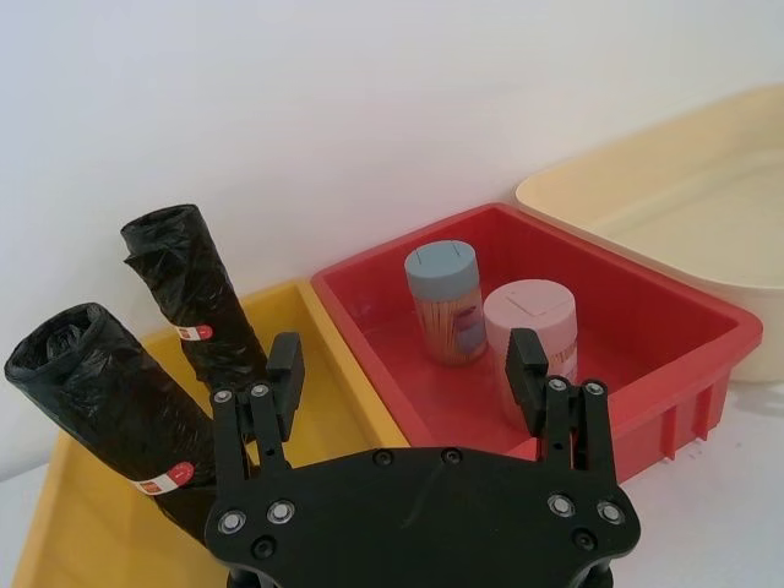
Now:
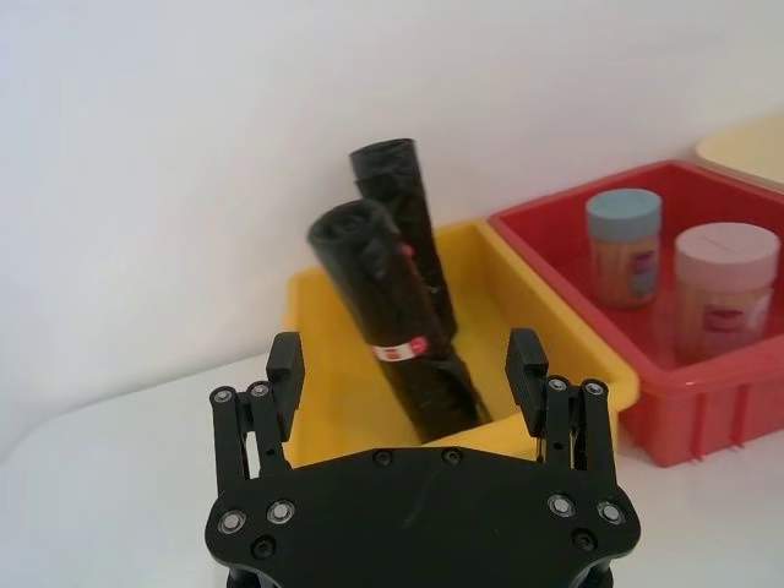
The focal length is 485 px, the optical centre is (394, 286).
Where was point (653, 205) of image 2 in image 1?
[468, 259]
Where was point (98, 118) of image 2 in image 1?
out of view
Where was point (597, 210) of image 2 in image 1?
[414, 268]
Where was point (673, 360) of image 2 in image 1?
[499, 423]
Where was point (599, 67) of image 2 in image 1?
[413, 115]
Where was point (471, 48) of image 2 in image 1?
[270, 98]
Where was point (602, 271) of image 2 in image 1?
[428, 329]
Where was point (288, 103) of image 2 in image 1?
[48, 165]
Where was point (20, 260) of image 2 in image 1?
out of view
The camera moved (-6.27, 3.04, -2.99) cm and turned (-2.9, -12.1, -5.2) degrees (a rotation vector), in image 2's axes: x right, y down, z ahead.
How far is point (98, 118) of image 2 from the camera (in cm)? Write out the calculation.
Match in image 1: out of view, so can't triangulate
Depth ≈ 34.6 cm
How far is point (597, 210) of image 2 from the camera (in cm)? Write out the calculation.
Match in image 1: (414, 268)
Lens distortion: small
Corrected for the turn = (414, 268) rotated by (2.9, 12.1, 5.2) degrees = (522, 249)
Shift in x = 522 - 597 = -75 px
Pixels from centre = 522 - 394 = 128 px
Depth = (focal length · move right - pixels from centre · move ahead) / shift = (485 · (-6.27) - 128 · (-2.99)) / (-75) = (-3040.95 - (-382.72)) / (-75) = -2658.23 / (-75) = 35.4 cm
